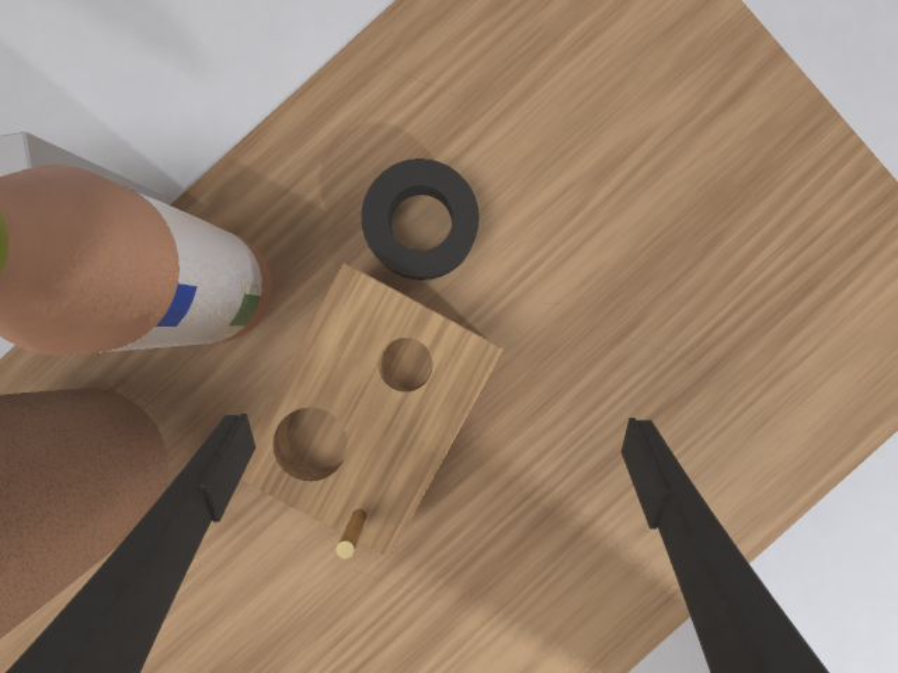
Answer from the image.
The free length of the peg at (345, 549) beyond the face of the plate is 3.3 cm.
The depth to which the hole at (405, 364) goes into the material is 1.4 cm.
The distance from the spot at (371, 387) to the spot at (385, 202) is 9.2 cm.
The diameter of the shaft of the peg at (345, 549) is 0.7 cm.
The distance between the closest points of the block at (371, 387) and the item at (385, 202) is 0.8 cm.
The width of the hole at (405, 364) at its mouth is 2.4 cm.
